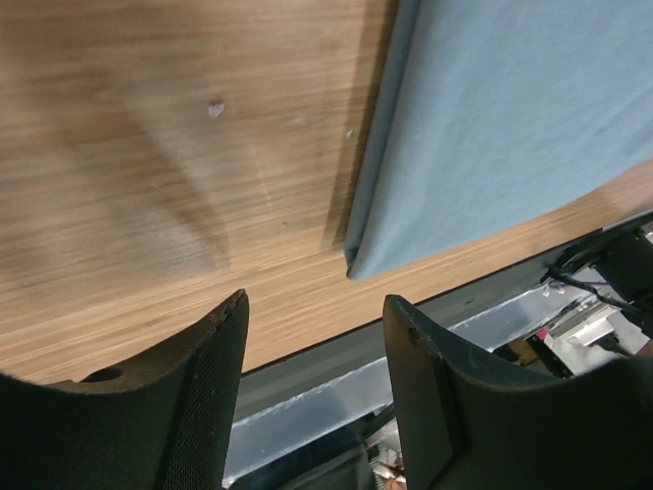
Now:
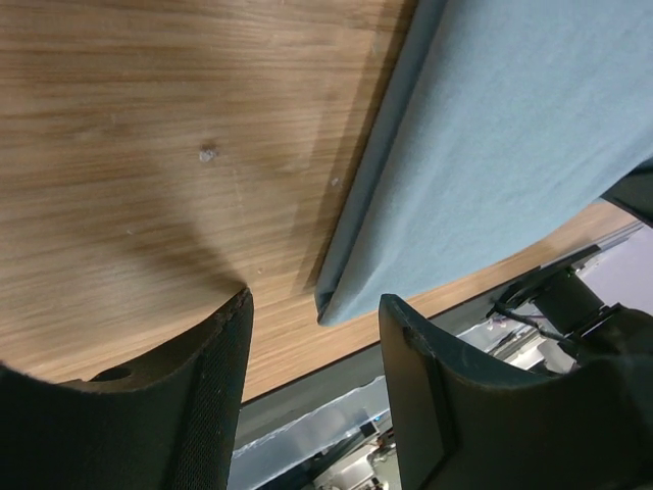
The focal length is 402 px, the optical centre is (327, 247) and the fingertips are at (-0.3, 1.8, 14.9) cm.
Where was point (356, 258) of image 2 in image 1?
[377, 211]
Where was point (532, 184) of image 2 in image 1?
[568, 130]
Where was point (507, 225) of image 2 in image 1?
[541, 176]
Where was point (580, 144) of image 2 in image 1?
[623, 83]
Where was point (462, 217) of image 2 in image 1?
[488, 168]
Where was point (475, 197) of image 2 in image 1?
[501, 146]
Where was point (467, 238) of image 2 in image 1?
[497, 190]
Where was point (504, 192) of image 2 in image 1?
[535, 140]
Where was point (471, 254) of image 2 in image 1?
[503, 209]
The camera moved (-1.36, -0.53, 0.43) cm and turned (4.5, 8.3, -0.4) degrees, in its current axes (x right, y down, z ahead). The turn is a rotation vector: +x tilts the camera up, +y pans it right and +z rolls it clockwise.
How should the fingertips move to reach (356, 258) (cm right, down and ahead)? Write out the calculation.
Match in image 1: (377, 211)
Lens distortion: small
Without the rotation = (377, 211) rotated by (-4.5, -8.3, 0.4) degrees = (319, 243)
Disparity in x = 319 − 356 = -37 px
Pixels from centre = 319 − 327 = -8 px
Depth = (focal length × move right − pixels from centre × move ahead) / disparity = (402 × (-1.36) − (-8) × 0.43) / (-37) = (-546.72 − (-3.44)) / (-37) = -543.28 / (-37) = 14.7 cm
Right of the camera = (x − centre x) × depth / focal length = (356 − 327) × 14.7 / 402 = 1.1 cm
Down from the camera = (y − centre y) × depth / focal length = (258 − 247) × 14.7 / 402 = 0.4 cm
Offset = (right, down, depth) − fingertips = (1.1, 0.4, 14.7) − (-0.3, 1.8, 14.9) = (1.4, -1.4, -0.2) cm
Is that point where the fingertips would close? maybe
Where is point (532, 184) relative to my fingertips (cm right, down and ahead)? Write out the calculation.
Match in image 1: (568, 130)
Lens distortion: small
Without the rotation = (568, 130) rotated by (-4.5, -8.3, 0.4) degrees = (492, 172)
Disparity in x = 492 − 532 = -40 px
Pixels from centre = 492 − 327 = 165 px
Depth = (focal length × move right − pixels from centre × move ahead) / disparity = (402 × (-1.36) − 165 × 0.43) / (-40) = (-546.72 − 70.95) / (-40) = -617.67 / (-40) = 15.4 cm
Right of the camera = (x − centre x) × depth / focal length = (532 − 327) × 15.4 / 402 = 7.9 cm
Down from the camera = (y − centre y) × depth / focal length = (184 − 247) × 15.4 / 402 = -2.4 cm
Offset = (right, down, depth) − fingertips = (7.9, -2.4, 15.4) − (-0.3, 1.8, 14.9) = (8.2, -4.2, 0.5) cm
Is that point where the fingertips would close? no
